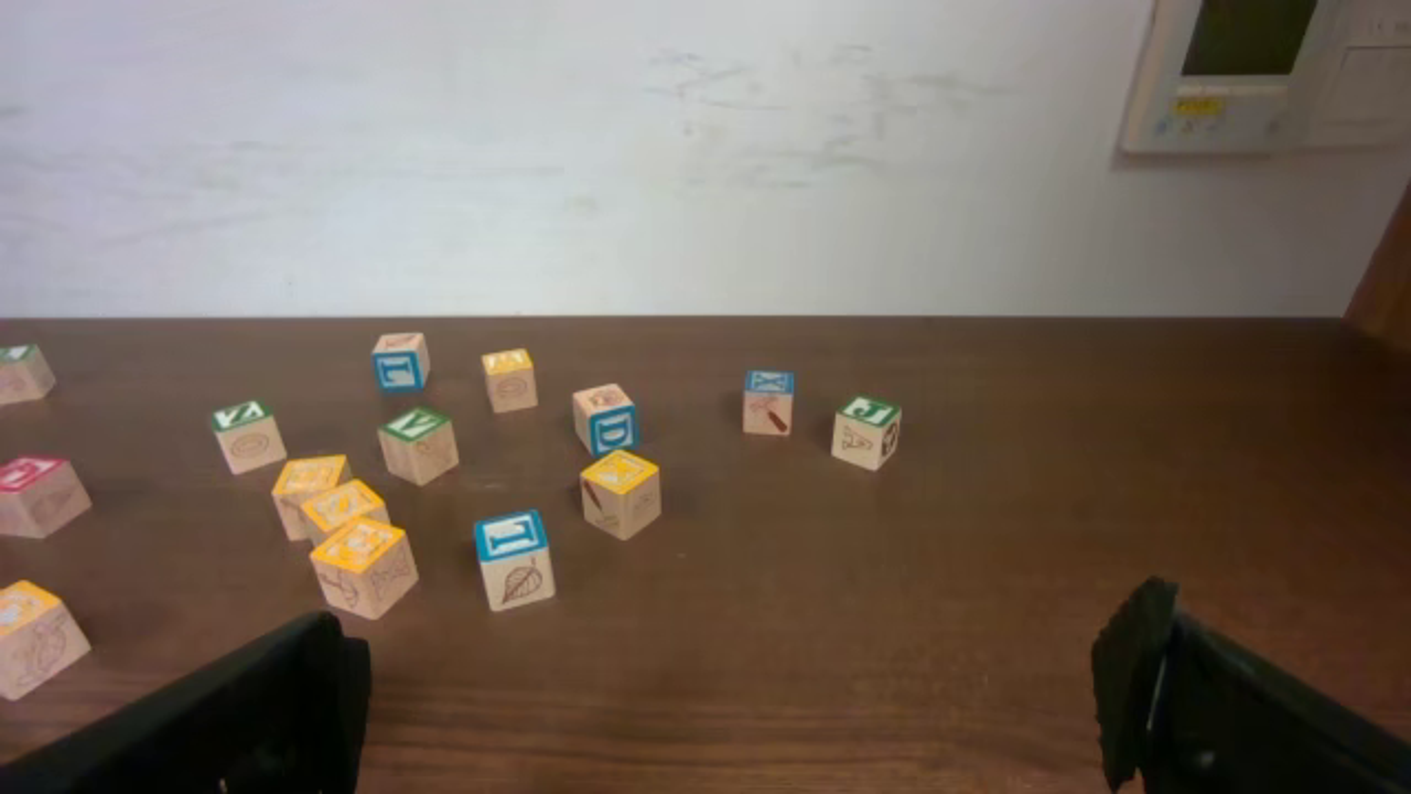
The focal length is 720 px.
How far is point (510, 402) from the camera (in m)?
0.484
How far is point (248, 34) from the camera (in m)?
0.517
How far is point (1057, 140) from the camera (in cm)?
55.4
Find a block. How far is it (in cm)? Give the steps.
Location: (512, 539)
Endpoints: (506, 517), (524, 606)
Size in pixels = √((524 - 506)² + (606 - 517)²) = 91 px
Real size ≈ 4.2 cm
Distance = focal length × real size / size in pixels = 720 × 4.2 / 91 = 33.2 cm
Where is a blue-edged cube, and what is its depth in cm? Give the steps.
Location: (400, 353)
Endpoints: (401, 334), (401, 391)
Size in pixels = 391 - 334 = 57 px
Real size ≈ 4.1 cm
Distance = focal length × real size / size in pixels = 720 × 4.1 / 57 = 51.8 cm
